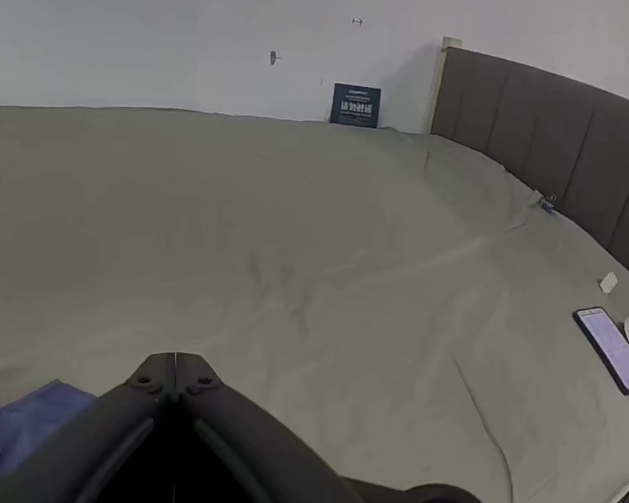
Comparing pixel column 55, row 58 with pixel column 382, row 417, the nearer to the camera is pixel column 382, row 417.
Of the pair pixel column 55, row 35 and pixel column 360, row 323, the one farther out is pixel column 55, row 35.
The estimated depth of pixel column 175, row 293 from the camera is 397 millimeters.
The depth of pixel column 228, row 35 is 1039 millimeters.
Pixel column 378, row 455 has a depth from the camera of 307 millimeters.
